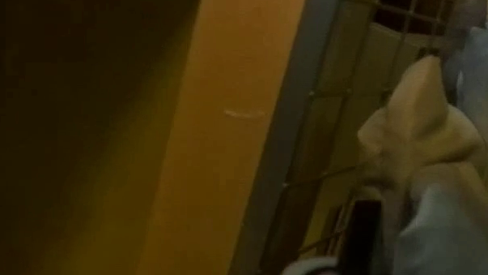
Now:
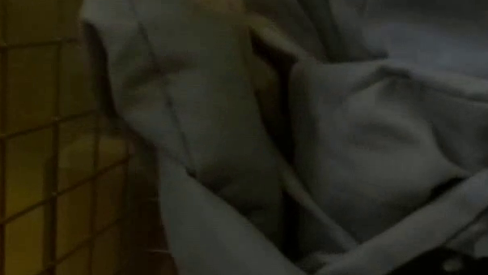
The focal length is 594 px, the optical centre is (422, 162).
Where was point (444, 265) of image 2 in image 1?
on the gripper
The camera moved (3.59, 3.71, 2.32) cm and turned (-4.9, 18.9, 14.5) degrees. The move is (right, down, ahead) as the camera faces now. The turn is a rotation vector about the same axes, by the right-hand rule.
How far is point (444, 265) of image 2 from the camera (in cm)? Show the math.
In image 1: it moves with the camera, so can't triangulate
Depth by eye ≈ 11.9 cm
